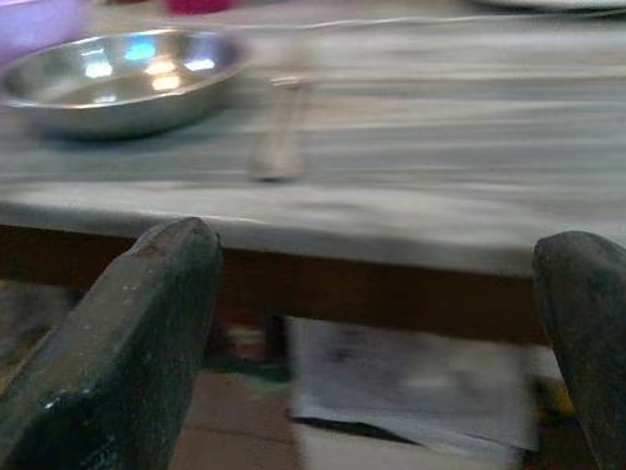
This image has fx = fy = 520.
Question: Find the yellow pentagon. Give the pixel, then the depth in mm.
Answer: Not visible

Question: Does the camera see the spot at 173,195 at a greater distance than the spot at 543,310? Answer yes or no.
Answer: Yes

Question: What's the distance from my viewpoint to the slim utensil in mm?
Answer: Around 309mm

Question: please estimate depth for the spot at 13,80
(Unit: mm)
Answer: Around 324mm

